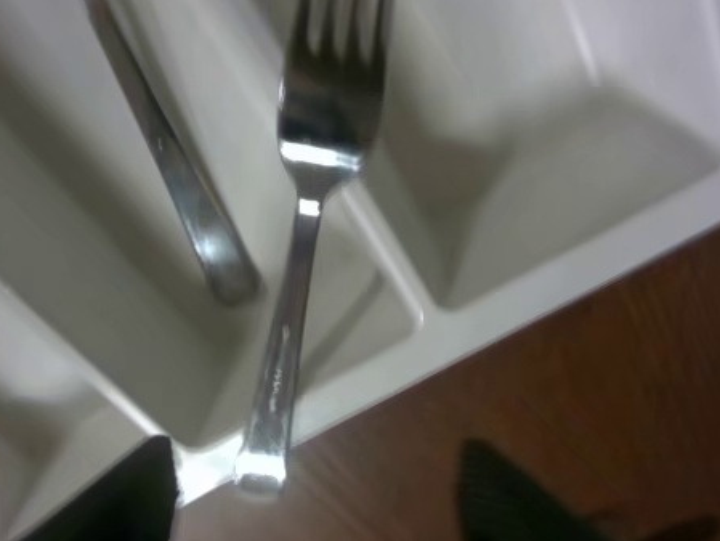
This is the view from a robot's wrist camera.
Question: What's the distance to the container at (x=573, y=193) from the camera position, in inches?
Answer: I'd estimate 7.1 inches.

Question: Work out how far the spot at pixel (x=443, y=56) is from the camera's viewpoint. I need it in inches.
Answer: 7.0 inches or so.

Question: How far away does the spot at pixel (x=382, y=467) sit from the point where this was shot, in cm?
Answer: Around 26.8 centimeters.

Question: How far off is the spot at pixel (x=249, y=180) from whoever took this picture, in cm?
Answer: 18.6 centimeters.

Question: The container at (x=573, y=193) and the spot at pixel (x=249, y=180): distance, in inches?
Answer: Roughly 4.4 inches.

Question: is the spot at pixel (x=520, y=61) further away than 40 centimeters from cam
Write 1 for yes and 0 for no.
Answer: 0

